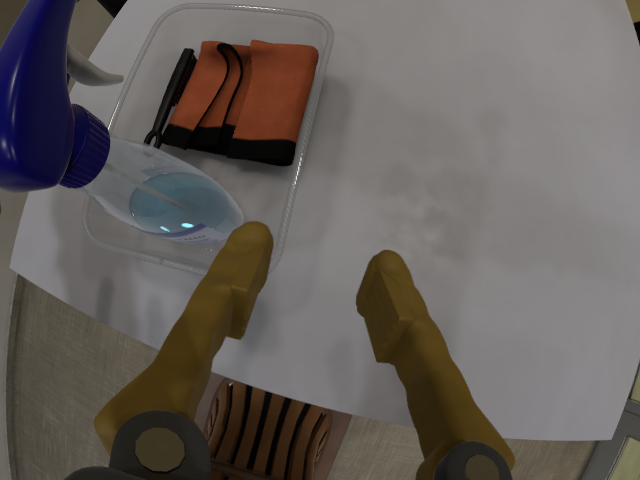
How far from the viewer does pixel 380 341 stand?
109 mm

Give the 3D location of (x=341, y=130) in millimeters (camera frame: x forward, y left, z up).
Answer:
(329, -22, 112)

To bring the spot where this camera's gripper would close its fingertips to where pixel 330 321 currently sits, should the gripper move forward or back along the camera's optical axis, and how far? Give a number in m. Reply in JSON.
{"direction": "forward", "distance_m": 0.176}

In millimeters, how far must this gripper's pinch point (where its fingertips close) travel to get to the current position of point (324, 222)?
187

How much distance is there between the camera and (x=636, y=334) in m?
0.32

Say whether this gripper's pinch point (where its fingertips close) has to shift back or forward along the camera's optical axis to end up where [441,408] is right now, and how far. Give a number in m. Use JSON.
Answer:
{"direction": "back", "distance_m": 0.061}

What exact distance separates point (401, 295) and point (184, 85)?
12.76 inches

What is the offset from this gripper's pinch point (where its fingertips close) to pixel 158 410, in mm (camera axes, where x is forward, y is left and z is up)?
(-83, 29, -20)

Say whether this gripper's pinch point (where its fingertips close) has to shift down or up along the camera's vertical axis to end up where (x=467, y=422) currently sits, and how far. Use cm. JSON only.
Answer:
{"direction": "down", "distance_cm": 3.3}

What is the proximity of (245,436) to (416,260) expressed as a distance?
1.895 ft

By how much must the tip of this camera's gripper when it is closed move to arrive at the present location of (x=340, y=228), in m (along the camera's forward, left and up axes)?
(0.184, -0.021, 0.023)

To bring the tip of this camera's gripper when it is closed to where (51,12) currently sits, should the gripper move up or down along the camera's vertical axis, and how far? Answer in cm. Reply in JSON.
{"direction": "up", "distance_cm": 9.4}

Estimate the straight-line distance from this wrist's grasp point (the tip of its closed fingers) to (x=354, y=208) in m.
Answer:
0.20

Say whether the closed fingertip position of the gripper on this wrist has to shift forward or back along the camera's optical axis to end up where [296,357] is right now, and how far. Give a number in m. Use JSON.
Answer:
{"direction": "forward", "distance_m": 0.171}

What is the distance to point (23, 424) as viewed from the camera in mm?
936

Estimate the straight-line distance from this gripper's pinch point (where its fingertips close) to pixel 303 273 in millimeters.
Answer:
181

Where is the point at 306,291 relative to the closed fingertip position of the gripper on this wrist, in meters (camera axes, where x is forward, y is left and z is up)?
(0.178, 0.011, -0.037)

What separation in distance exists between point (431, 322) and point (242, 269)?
64 millimetres

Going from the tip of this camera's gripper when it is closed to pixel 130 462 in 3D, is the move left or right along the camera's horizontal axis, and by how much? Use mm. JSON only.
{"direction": "left", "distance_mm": 30}

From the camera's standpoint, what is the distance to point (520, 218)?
329mm
